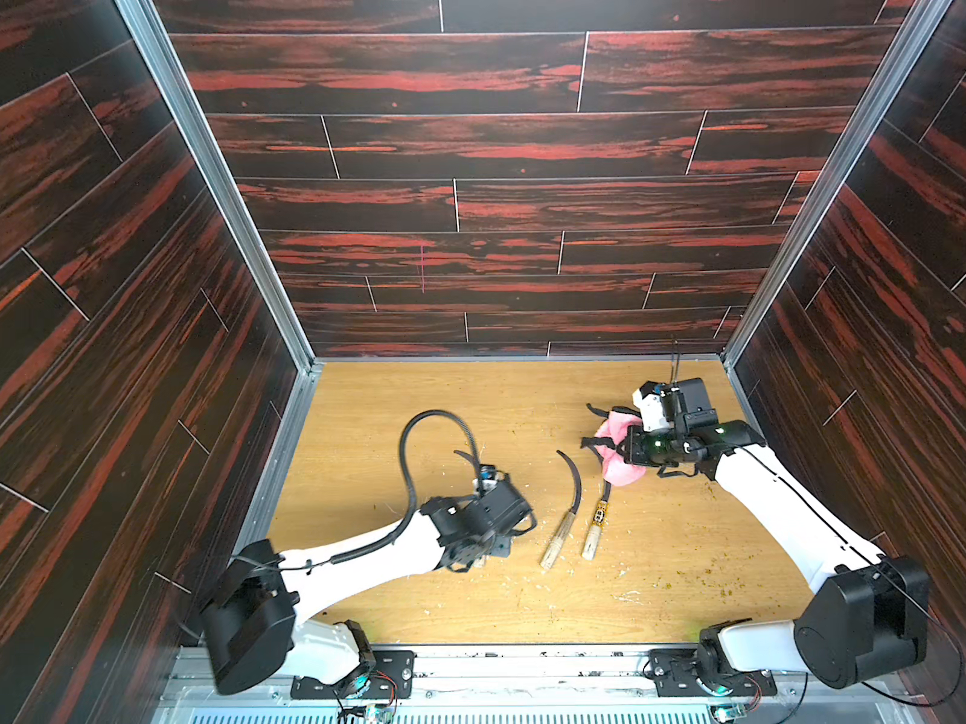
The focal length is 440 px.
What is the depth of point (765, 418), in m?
1.106
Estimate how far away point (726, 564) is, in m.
0.876
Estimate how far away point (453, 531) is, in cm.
55.9
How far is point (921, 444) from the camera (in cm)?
69.5
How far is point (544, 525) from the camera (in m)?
0.927
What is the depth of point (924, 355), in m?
0.686
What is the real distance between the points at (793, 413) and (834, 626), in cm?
70.0
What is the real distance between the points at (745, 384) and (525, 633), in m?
0.900
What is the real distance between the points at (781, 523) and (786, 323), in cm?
71.7
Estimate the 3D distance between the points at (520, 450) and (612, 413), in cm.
28.5
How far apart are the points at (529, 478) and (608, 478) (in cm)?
23.4
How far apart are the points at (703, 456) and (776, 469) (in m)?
0.084
